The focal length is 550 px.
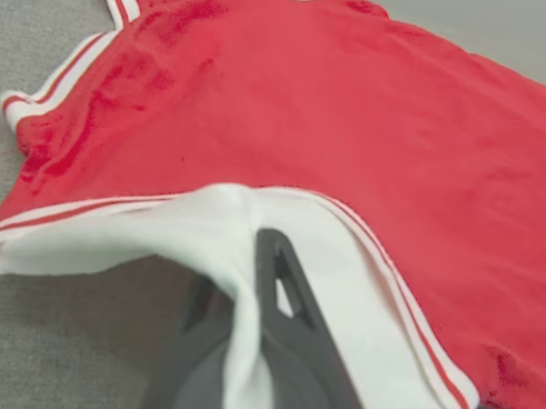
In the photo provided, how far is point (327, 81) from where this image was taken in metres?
0.302

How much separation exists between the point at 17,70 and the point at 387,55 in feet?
0.747

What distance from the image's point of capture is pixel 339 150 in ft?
0.861

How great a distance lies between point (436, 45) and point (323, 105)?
0.480 feet

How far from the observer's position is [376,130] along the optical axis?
288 mm

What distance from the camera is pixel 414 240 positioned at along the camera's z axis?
0.762 ft

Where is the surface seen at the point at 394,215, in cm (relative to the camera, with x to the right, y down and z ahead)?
(5.4, 0.5, 24.2)

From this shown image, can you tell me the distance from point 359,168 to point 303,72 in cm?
7.1

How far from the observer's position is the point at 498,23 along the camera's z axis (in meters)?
0.828

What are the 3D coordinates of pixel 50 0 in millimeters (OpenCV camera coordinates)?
(-117, -108, 283)

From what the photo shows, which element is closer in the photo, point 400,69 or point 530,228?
point 530,228

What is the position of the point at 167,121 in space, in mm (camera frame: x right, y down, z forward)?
(-45, -36, 234)

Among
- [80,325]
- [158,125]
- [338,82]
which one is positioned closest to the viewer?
[80,325]

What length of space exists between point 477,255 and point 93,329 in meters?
0.163

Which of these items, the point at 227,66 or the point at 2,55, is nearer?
the point at 2,55

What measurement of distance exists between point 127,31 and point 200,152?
7.6 centimetres

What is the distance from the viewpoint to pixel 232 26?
11.83 inches

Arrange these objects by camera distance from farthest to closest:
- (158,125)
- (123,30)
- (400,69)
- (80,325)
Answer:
(400,69), (123,30), (158,125), (80,325)

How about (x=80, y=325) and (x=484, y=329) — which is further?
(x=484, y=329)

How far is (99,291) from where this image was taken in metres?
0.179

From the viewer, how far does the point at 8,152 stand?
0.202 meters

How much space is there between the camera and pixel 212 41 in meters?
0.281

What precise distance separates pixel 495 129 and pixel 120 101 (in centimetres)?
22.1
